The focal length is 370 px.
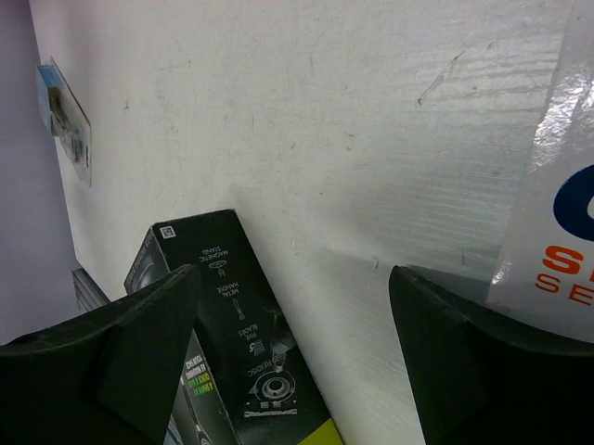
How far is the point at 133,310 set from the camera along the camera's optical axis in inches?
3.71

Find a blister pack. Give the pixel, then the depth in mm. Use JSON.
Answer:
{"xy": [557, 184], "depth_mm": 104}

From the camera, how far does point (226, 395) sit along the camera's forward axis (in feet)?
0.589

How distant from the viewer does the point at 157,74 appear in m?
0.286

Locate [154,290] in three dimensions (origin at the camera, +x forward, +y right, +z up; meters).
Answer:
(0.111, -0.043, -0.021)

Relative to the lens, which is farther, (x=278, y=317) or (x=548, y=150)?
(x=278, y=317)

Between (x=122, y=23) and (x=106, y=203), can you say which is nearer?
(x=122, y=23)

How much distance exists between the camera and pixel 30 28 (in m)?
0.625

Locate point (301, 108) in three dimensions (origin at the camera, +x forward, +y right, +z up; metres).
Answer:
(0.175, 0.003, 0.054)

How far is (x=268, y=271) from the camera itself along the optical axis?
0.727ft

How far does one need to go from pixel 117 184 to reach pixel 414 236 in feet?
1.235

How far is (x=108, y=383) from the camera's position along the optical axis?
7.8 centimetres

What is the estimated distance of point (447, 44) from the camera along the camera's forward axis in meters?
0.119

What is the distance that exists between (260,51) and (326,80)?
1.98 inches

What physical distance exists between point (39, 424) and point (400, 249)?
12.4 cm

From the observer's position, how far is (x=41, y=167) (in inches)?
26.78

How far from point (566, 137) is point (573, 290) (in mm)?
44

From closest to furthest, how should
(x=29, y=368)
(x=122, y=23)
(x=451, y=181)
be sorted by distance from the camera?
(x=29, y=368) < (x=451, y=181) < (x=122, y=23)
